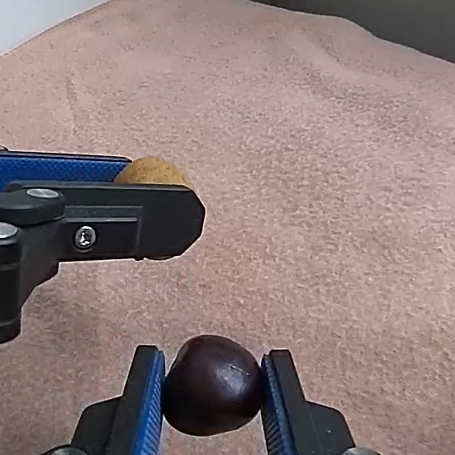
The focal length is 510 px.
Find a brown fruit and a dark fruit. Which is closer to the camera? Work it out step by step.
Brown fruit: at (149, 170), depth ≈ 14.5 cm
Dark fruit: at (211, 396), depth ≈ 10.8 cm
Compare the depths: 10.8 < 14.5
Answer: dark fruit
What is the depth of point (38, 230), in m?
0.096
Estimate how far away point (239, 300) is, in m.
0.177
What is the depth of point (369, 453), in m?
0.078
